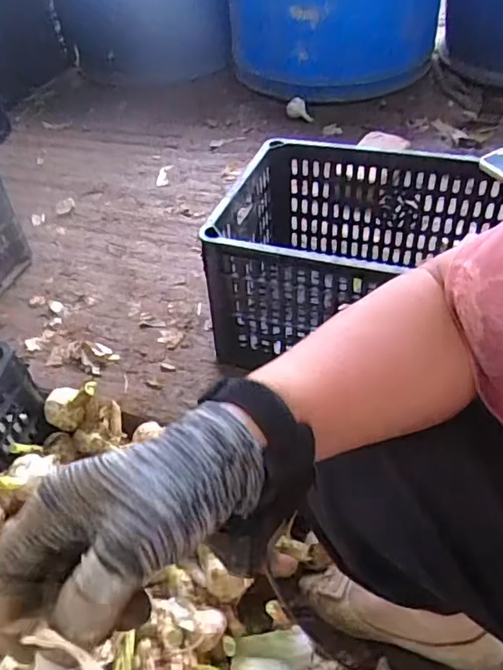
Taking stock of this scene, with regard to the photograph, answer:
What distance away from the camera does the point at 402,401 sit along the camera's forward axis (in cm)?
33.9

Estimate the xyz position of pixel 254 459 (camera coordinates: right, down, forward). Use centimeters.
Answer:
(0.1, 5.8, 26.8)

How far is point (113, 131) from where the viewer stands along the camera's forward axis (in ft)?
4.605

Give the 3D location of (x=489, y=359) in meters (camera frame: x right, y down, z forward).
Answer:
(0.144, 0.015, 0.350)

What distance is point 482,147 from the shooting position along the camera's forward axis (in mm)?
1257

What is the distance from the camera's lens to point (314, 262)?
68.4 centimetres

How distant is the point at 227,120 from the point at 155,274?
1.826ft

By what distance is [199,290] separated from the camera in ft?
3.254

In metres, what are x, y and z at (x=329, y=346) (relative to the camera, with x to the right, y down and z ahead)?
(0.043, 0.006, 0.321)

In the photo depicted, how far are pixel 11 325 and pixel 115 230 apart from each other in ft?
0.928

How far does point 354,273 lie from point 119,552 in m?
0.512

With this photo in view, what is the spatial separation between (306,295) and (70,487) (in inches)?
20.77

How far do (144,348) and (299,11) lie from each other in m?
0.837

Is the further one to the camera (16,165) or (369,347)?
(16,165)

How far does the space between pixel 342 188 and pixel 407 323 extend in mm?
627

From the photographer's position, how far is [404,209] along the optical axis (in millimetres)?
889

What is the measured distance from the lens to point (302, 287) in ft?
2.384

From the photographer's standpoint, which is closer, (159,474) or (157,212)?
(159,474)

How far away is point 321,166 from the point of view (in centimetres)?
88.9

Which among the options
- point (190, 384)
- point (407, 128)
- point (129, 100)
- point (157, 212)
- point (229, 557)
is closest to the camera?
point (229, 557)

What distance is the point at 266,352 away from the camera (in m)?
0.853

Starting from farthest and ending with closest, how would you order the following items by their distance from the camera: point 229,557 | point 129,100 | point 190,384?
point 129,100, point 190,384, point 229,557

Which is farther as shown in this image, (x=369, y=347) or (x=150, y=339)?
(x=150, y=339)
